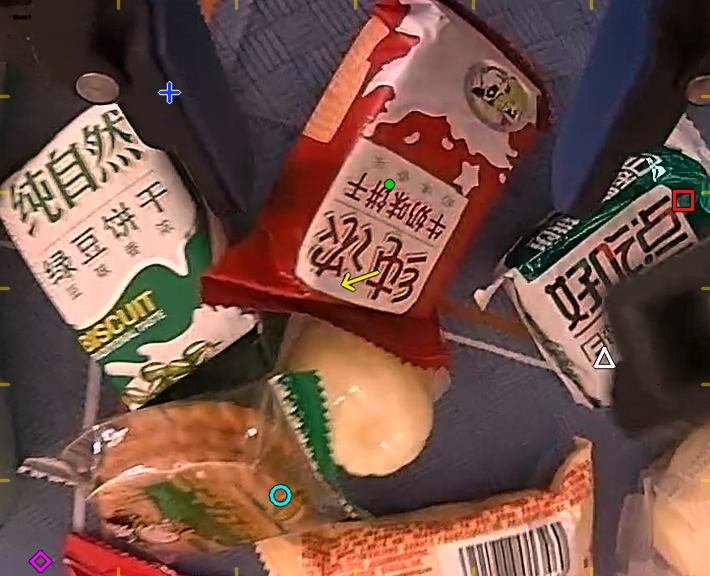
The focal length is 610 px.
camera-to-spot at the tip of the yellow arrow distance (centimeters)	12.3
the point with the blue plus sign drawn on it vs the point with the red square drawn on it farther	point with the red square drawn on it
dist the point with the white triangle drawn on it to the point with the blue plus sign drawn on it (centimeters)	11.9
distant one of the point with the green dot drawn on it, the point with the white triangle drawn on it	point with the white triangle drawn on it
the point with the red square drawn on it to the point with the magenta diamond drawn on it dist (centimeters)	21.3
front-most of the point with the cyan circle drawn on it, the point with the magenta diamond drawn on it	point with the cyan circle drawn on it
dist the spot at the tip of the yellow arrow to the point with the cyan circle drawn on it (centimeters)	5.1
